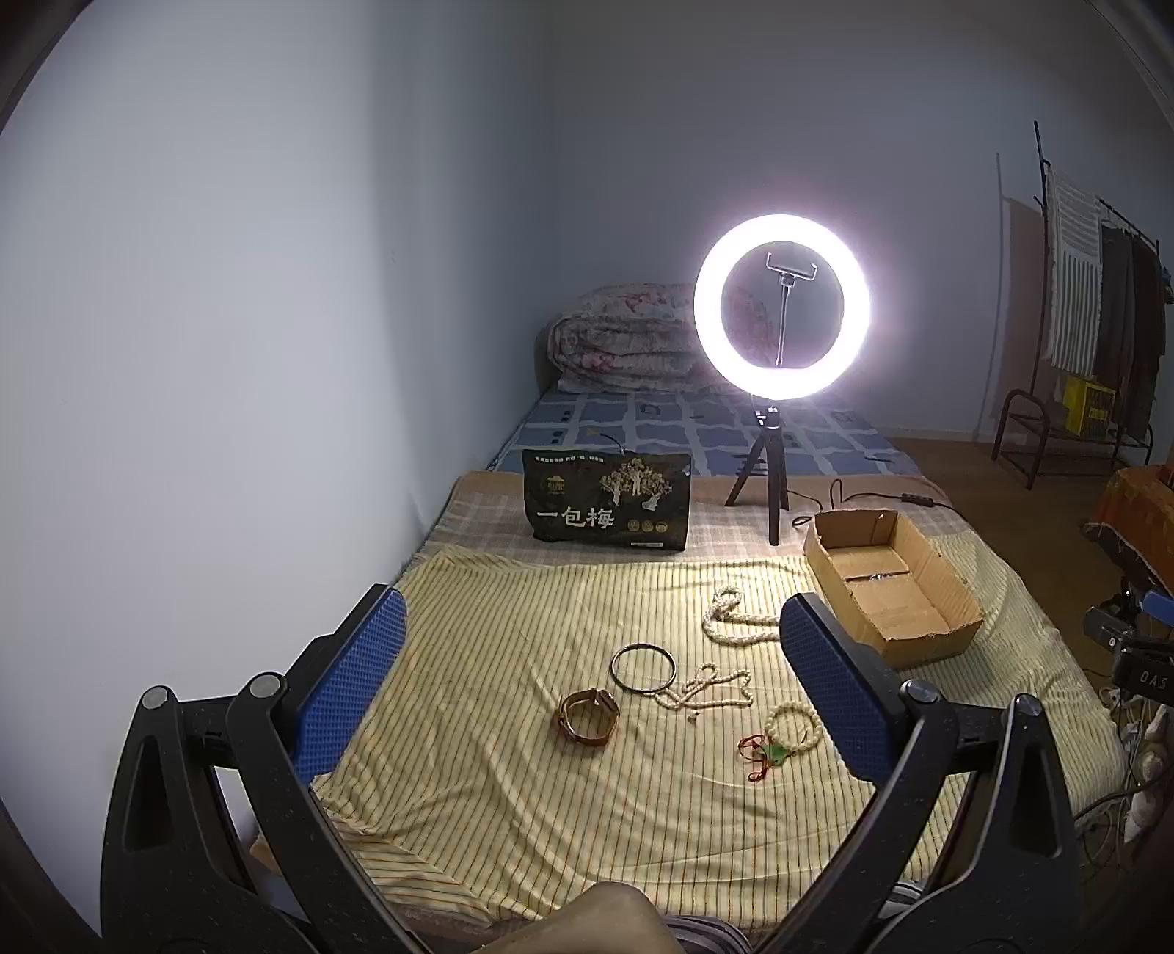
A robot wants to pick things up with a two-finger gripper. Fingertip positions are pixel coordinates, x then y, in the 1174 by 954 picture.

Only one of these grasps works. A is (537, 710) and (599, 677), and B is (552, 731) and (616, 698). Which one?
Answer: B

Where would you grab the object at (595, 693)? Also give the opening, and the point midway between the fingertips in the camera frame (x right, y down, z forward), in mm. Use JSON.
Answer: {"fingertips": [[548, 721], [629, 717]], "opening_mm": 79, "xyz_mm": [1, 248, 390]}

